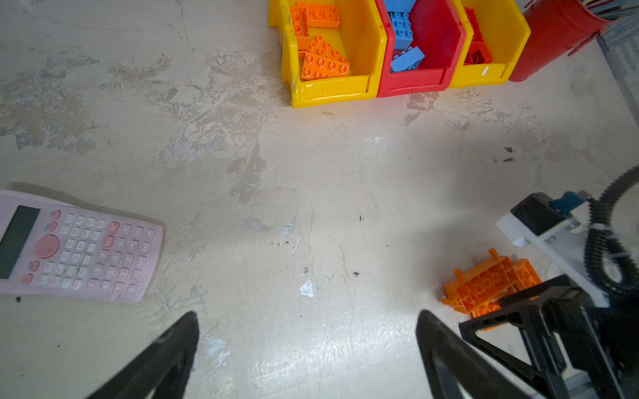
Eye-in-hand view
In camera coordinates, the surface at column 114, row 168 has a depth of 25.3 cm.
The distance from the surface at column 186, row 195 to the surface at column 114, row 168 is 8.3 cm.
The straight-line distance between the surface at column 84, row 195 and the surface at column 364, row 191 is 32.4 cm.
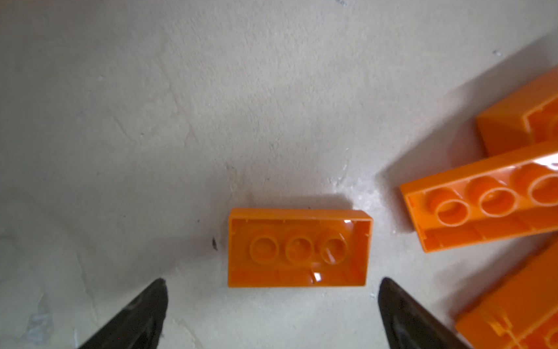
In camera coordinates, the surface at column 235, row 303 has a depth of 11.9 cm.
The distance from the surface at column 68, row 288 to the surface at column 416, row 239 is 17.8 cm.
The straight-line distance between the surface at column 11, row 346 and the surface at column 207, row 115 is 14.9 cm.
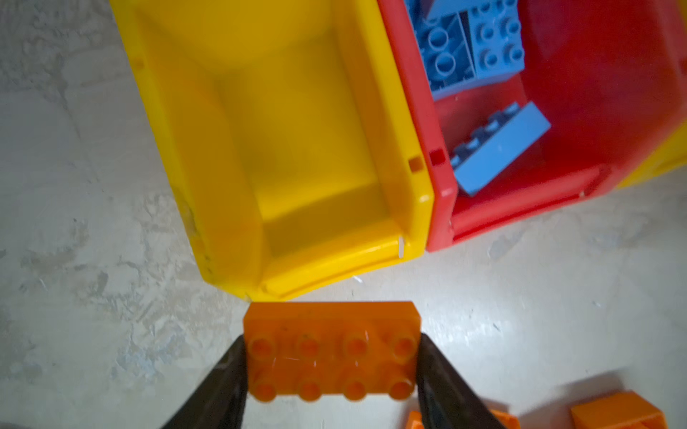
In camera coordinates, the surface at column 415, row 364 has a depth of 8.9 cm.
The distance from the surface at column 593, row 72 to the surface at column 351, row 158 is 14.5 cm.
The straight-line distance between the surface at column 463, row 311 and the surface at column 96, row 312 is 31.5 cm.
